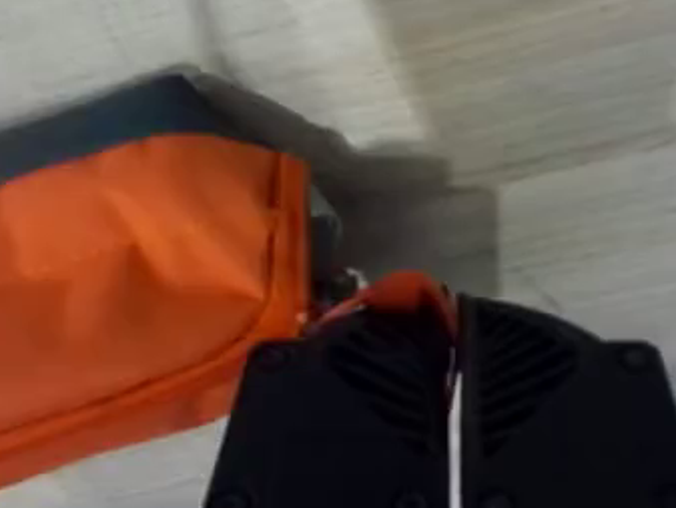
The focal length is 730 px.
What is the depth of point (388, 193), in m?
0.22
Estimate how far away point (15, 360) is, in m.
0.17
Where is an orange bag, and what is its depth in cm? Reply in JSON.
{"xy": [35, 316], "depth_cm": 17.6}
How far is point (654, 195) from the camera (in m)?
0.22
